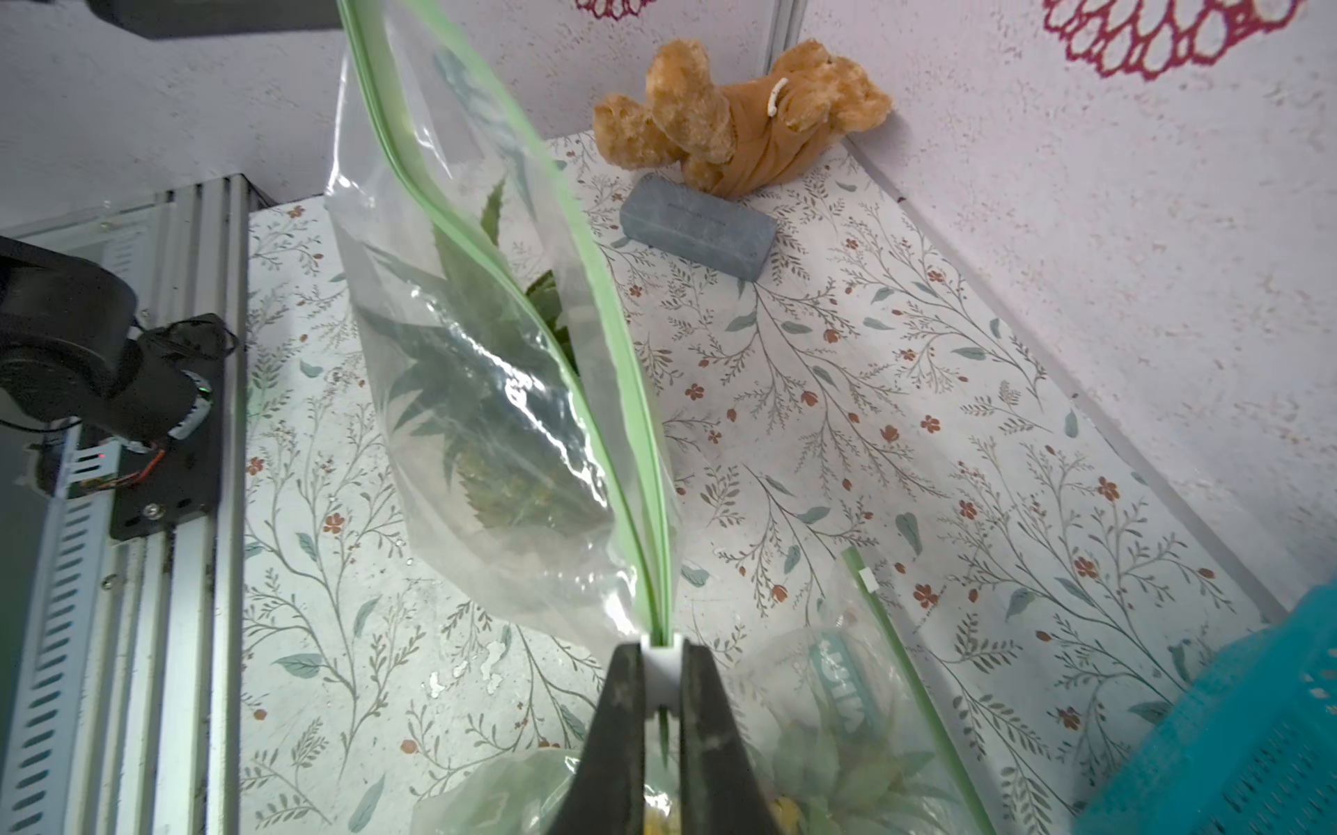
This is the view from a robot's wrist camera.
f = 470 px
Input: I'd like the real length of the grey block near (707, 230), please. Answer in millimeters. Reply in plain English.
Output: Approximately 162 mm.
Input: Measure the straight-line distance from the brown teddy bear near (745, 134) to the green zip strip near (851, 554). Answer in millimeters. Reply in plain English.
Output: About 385 mm apart.
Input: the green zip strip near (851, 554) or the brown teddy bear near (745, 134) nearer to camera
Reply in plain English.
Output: The green zip strip, by the look of it.
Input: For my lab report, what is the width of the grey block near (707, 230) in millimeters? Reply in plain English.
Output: Around 71 mm, I'd say.
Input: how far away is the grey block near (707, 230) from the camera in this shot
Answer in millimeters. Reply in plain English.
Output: I'd estimate 488 mm.
